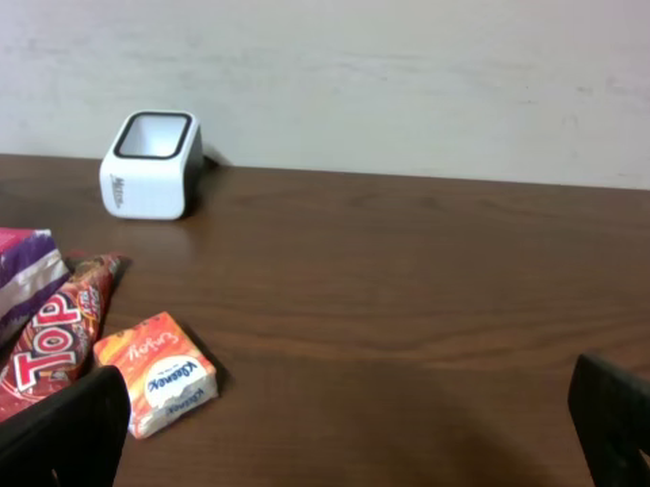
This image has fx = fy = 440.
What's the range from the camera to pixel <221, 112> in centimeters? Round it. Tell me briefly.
It's 58 centimetres away.
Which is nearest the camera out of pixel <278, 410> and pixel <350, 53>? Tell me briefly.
Pixel <278, 410> is closest.
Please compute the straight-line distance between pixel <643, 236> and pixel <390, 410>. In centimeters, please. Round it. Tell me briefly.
It's about 40 centimetres.
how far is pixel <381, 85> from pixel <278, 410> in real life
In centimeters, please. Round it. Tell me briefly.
Just about 42 centimetres.
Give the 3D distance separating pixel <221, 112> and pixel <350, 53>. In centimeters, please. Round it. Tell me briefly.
My estimate is 18 centimetres.
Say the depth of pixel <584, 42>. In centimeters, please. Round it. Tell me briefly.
I'd say 51 centimetres.
